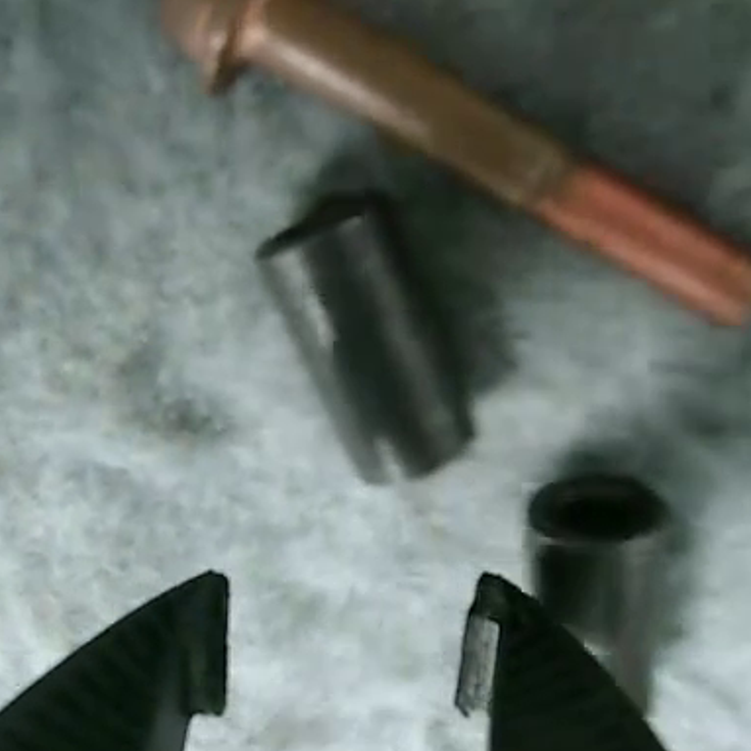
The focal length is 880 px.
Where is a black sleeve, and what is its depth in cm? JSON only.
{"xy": [371, 338], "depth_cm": 10.8}
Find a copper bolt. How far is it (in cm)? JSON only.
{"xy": [459, 142], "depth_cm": 9.9}
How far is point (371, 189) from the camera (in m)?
0.11
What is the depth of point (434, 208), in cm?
11.2
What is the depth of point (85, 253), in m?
0.13
